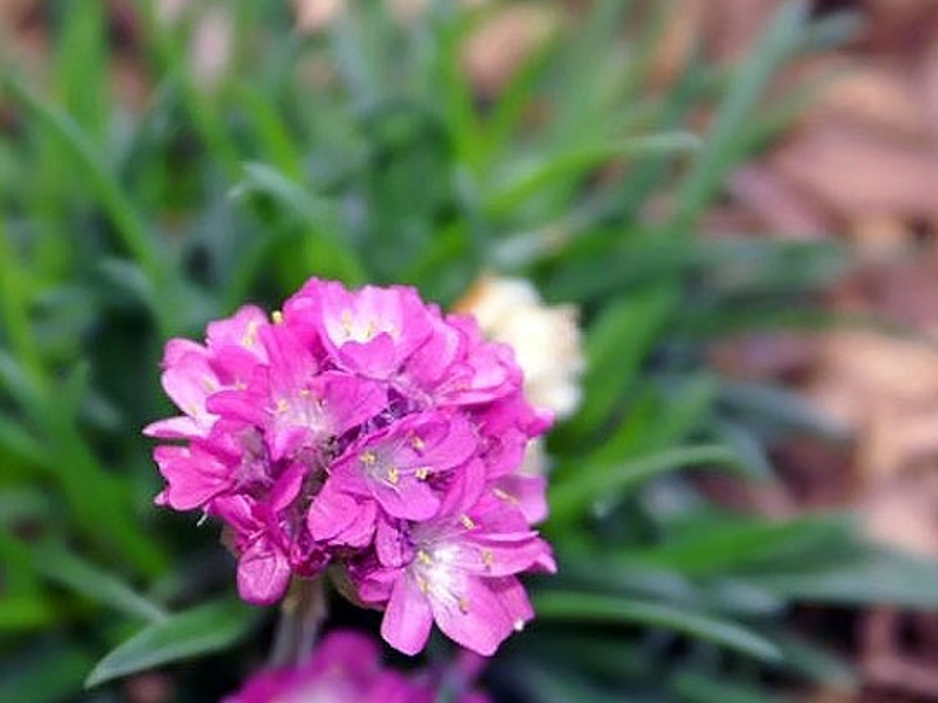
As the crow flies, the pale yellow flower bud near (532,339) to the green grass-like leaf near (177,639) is 4 centimetres.
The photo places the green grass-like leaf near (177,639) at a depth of 19 centimetres.
